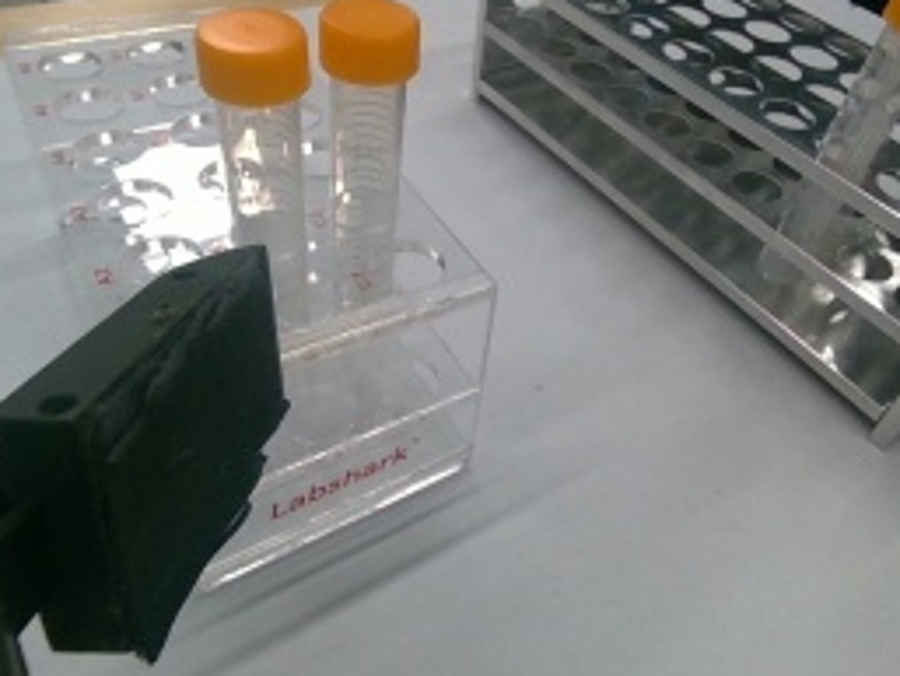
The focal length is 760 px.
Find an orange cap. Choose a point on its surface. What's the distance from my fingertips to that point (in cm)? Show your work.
Where the fingertips would meet: pixel (601, 312), depth ≈ 11.2 cm
Orange cap: pixel (250, 40), depth ≈ 14.0 cm
Forward = object depth - fingertip depth = 14.0 - 11.2 = 2.8 cm
Right of the fingertips ≈ -6.2 cm
Down from the fingertips ≈ -4.9 cm
Total distance = √(forward² + right² + down²) = √(2.8² + (-6.2)² + (-4.9)²) = 8.4 cm
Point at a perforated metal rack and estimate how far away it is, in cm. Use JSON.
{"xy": [674, 78], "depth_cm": 26.6}
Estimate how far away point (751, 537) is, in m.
0.215
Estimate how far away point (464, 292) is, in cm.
17.1
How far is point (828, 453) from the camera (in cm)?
24.1
